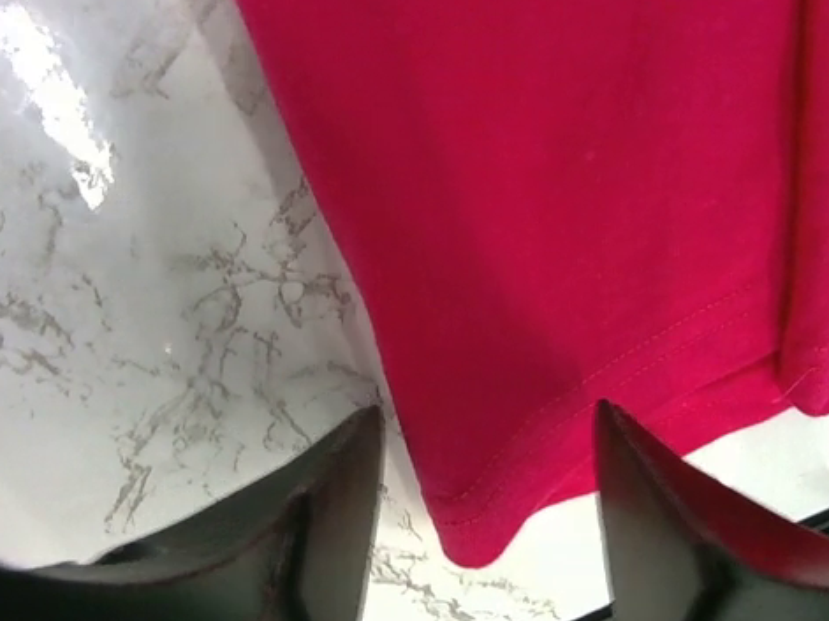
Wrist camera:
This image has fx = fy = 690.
end effector tip to the red t-shirt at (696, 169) distance (cm) = 6.9
